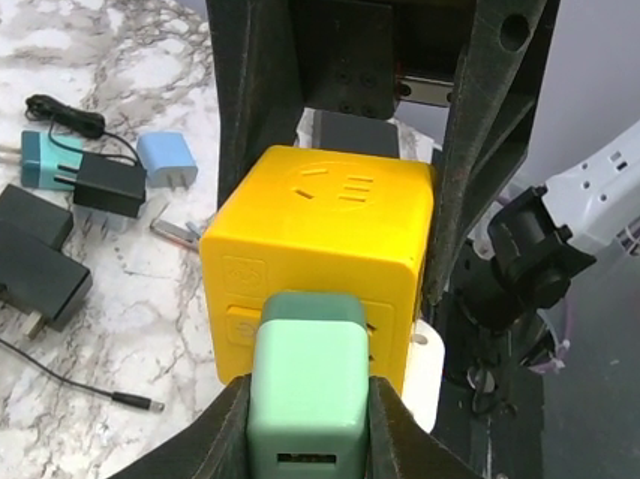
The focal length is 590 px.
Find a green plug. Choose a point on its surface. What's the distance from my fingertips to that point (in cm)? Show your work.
Where the fingertips would meet: pixel (312, 391), depth ≈ 14.9 cm
Green plug: pixel (309, 380), depth ≈ 12.7 cm
Ahead = object depth − fingertip depth = 12.7 − 14.9 = -2.2 cm
Right of the fingertips ≈ 0.0 cm
Down from the fingertips ≈ -0.5 cm
Total distance = √(ahead² + right² + down²) = √((-2.2)² + 0.0² + (-0.5)²) = 2.3 cm
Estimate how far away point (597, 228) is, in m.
0.476
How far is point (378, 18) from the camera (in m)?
0.197
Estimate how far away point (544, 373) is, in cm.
61.2
